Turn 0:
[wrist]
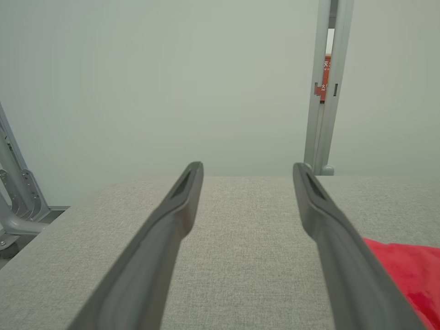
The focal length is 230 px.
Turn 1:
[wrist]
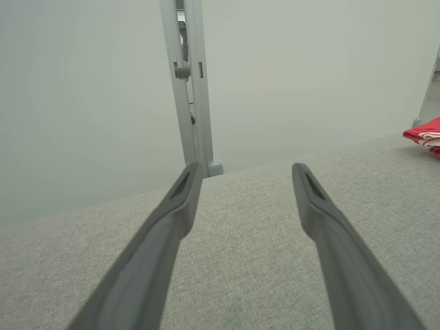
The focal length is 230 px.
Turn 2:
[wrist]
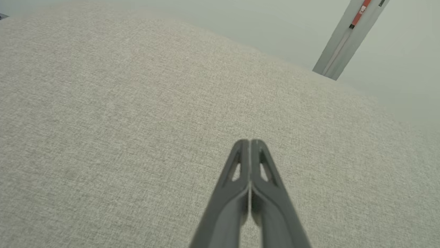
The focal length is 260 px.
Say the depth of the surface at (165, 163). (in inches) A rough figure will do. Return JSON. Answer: {"value_in": 8}
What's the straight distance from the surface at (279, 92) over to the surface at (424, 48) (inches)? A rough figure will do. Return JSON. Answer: {"value_in": 23}
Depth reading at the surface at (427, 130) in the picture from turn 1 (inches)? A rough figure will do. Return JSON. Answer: {"value_in": 12}
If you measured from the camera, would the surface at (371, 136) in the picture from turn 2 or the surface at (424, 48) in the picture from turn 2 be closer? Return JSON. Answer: {"value": "surface at (371, 136) in the picture from turn 2"}
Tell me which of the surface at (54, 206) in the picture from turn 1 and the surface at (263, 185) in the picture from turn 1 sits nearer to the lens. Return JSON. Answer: {"value": "surface at (263, 185) in the picture from turn 1"}
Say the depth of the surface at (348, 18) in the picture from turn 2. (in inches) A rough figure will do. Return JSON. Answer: {"value_in": 26}
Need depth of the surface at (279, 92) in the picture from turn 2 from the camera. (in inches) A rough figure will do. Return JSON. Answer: {"value_in": 13}
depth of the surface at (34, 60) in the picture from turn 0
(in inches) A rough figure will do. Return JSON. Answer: {"value_in": 26}
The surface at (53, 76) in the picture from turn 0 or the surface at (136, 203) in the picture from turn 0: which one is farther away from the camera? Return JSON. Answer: {"value": "surface at (53, 76) in the picture from turn 0"}
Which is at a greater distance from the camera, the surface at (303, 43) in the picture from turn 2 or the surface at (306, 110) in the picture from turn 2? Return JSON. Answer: {"value": "surface at (303, 43) in the picture from turn 2"}
